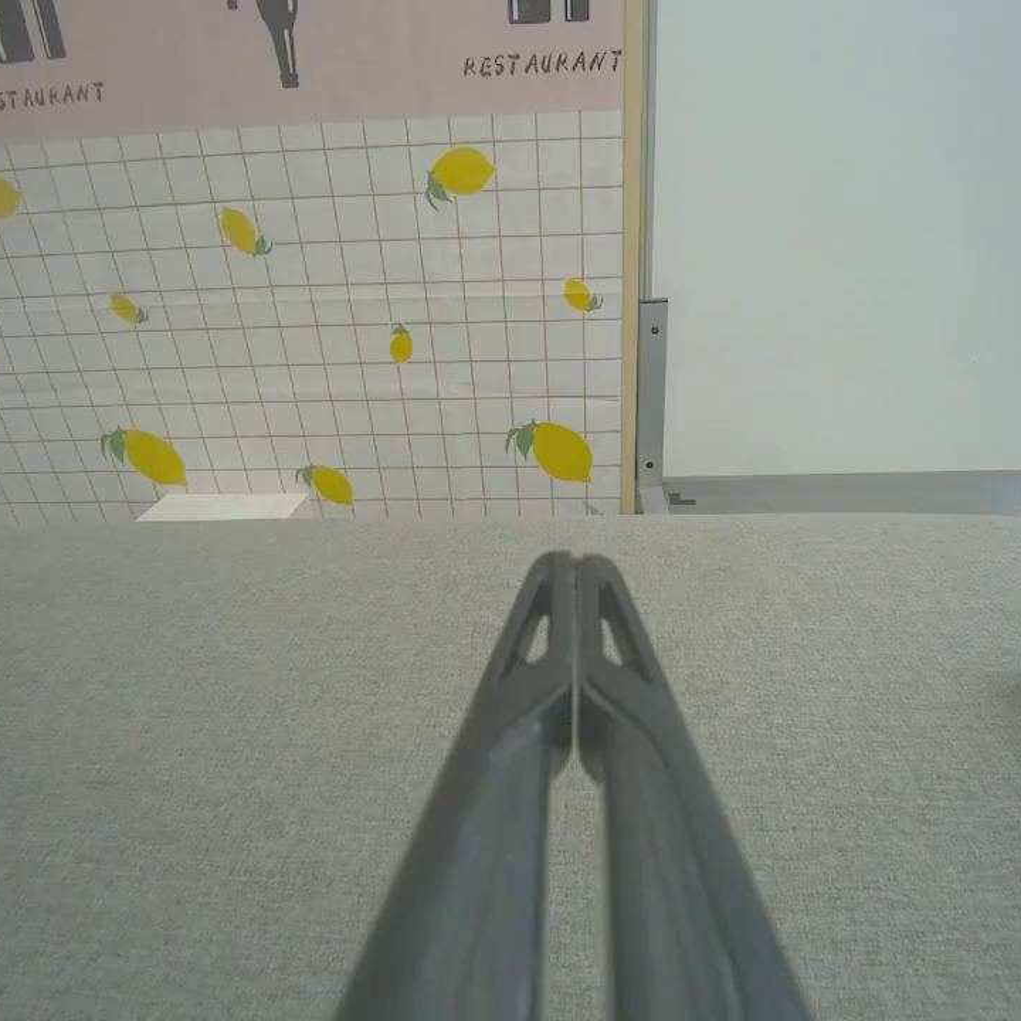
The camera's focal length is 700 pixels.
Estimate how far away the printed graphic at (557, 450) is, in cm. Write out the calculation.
Real span: about 11.4 cm
Endpoints: (511, 431), (592, 466)
Span in the image = sqrt((592 - 511)^2 + (466 - 431)^2) = 88 px
Distance = focal length * real span / span in the image = 700 * 11.4 / 88 = 90.7 cm
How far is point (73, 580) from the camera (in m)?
0.390
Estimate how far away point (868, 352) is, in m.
0.995
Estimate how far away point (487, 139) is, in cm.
74.6
